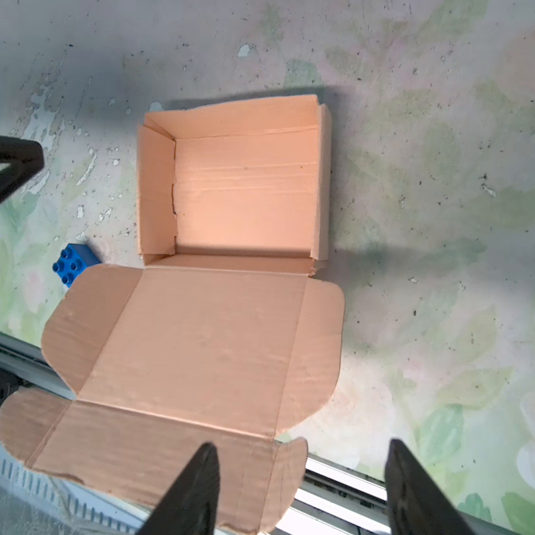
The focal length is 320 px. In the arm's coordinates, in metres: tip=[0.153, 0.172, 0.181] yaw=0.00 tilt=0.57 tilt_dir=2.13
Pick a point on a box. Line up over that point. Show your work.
Box: pixel (192, 349)
Where the gripper would land: (363, 343)
Error right in the image ≈ -0.101 m
Error up in the image ≈ 0.006 m
Image right, in the arm's axes = (cos(yaw), sin(yaw)) = (cos(0.00), sin(0.00)) = (1.000, 0.000)
Image up, in the arm's axes = (-sin(yaw), cos(yaw)) = (0.000, 1.000)
Move = error right · image right + error up · image up = -0.101 · (1.000, 0.000) + 0.006 · (0.000, 1.000) = (-0.101, 0.006) m
Goal = tip + move = (0.153, 0.172) + (-0.101, 0.006) = (0.052, 0.178) m
Distance to move = √((-0.101)² + 0.006²) = 0.101 m
Lined up already (within 0.02 m)? 0.101 ≥ 0.02, so no
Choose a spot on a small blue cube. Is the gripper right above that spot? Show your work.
Small blue cube: pixel (77, 257)
Where the gripper would land: (363, 343)
Error right in the image ≈ -0.272 m
Error up in the image ≈ 0.069 m
Image right, in the arm's axes = (cos(yaw), sin(yaw)) = (cos(0.00), sin(0.00)) = (1.000, 0.000)
Image up, in the arm's axes = (-sin(yaw), cos(yaw)) = (0.000, 1.000)
Move = error right · image right + error up · image up = -0.272 · (1.000, 0.000) + 0.069 · (0.000, 1.000) = (-0.272, 0.069) m
Goal = tip + move = (0.153, 0.172) + (-0.272, 0.069) = (-0.119, 0.241) m
Distance to move = √((-0.272)² + 0.069²) = 0.281 m
Lined up (within 0.02 m)? 0.281 ≥ 0.02, so no
